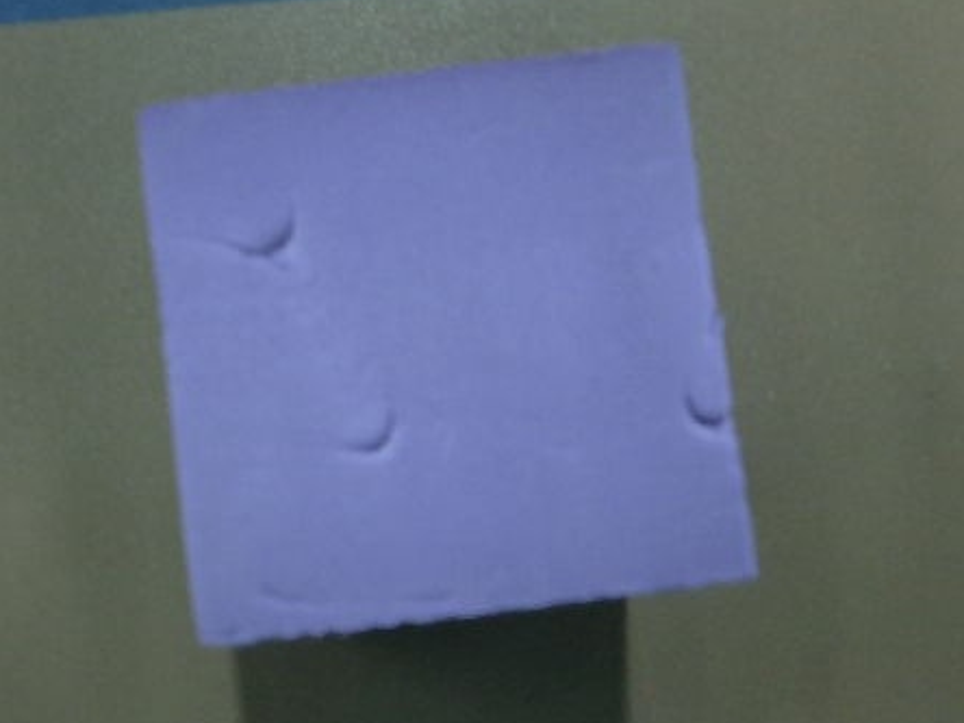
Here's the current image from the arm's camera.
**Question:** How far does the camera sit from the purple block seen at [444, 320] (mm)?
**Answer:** 110 millimetres

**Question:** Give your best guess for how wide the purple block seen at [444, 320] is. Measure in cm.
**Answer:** 6.0 centimetres

